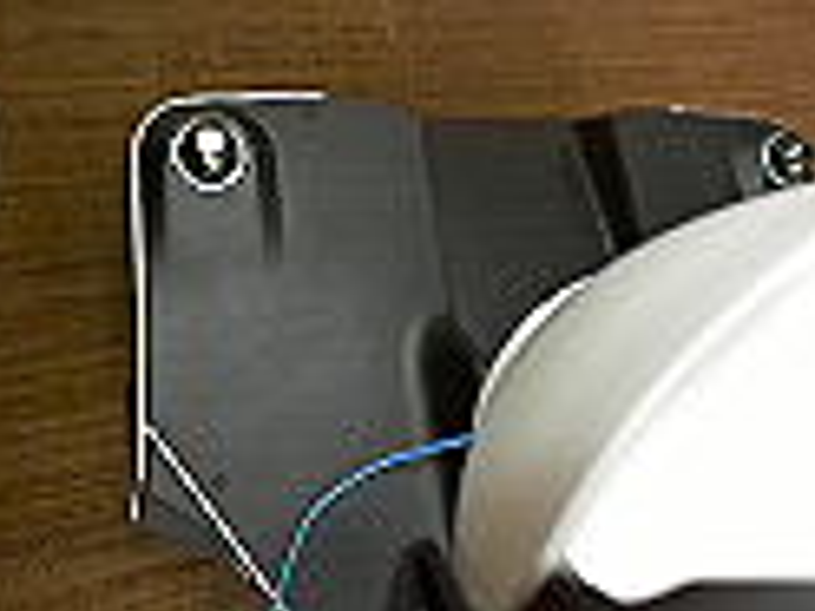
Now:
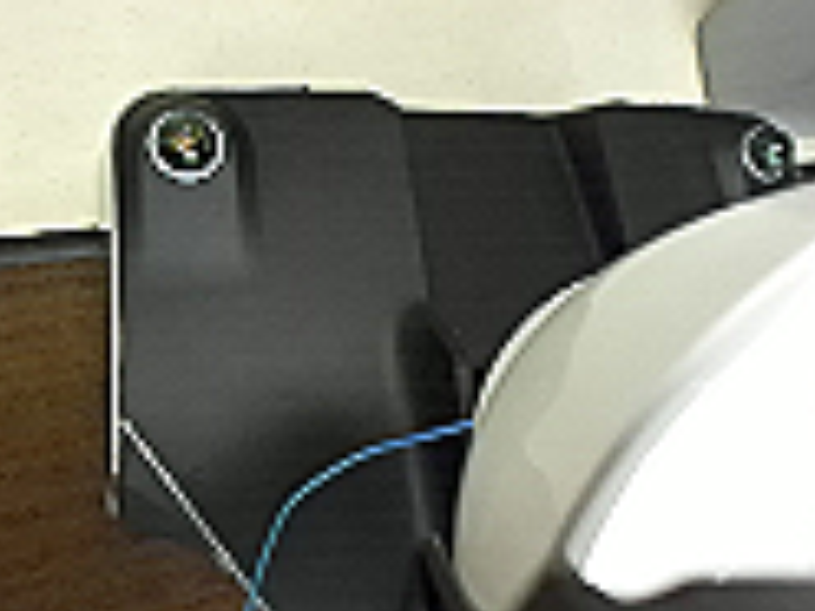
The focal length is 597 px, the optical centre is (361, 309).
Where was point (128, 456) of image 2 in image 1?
[154, 463]
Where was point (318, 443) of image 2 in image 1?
[342, 448]
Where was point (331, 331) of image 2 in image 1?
[353, 337]
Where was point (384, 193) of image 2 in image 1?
[404, 199]
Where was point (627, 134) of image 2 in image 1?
[646, 140]
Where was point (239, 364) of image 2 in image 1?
[263, 370]
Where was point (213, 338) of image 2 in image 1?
[237, 344]
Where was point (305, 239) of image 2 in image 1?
[327, 245]
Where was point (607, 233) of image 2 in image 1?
[626, 237]
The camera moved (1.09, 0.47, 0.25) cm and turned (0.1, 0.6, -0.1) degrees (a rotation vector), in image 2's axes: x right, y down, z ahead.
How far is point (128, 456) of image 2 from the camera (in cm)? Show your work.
Match in image 1: (154, 463)
Lens distortion: small
With the camera's turn undone = (154, 463) rotated by (-0.1, -0.6, 0.1) degrees = (147, 464)
Shift in x = 147 - 128 = 19 px
Pixels from centre = 147 - 361 = -214 px
Depth = (focal length × move right - pixels from centre × move ahead) / shift = (597 × 1.09 - (-214) × 0.25) / 19 = (650.73 - (-53.5)) / 19 = 704.23 / 19 = 37.1 cm
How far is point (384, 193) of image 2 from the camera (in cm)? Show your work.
Match in image 1: (404, 199)
Lens distortion: small
With the camera's turn undone = (404, 199) rotated by (-0.1, -0.6, 0.1) degrees = (398, 200)
Shift in x = 398 - 384 = 14 px
Pixels from centre = 398 - 361 = 37 px
Depth = (focal length × move right - pixels from centre × move ahead) / shift = (597 × 1.09 - 37 × 0.25) / 14 = (650.73 - 9.25) / 14 = 641.48 / 14 = 45.8 cm
